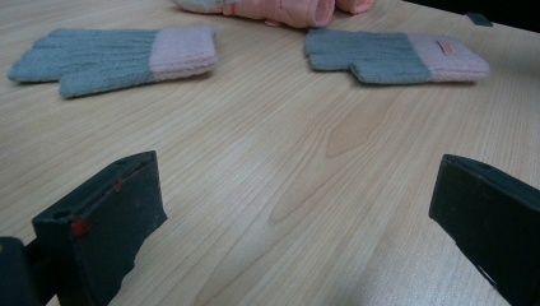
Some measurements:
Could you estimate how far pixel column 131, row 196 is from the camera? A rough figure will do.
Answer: 3 in
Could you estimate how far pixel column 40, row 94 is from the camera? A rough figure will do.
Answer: 8 in
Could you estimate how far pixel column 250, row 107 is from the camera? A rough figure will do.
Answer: 8 in
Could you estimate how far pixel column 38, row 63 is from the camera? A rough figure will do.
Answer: 9 in
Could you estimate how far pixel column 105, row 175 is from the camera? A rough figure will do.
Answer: 3 in
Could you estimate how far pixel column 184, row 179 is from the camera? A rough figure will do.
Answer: 6 in
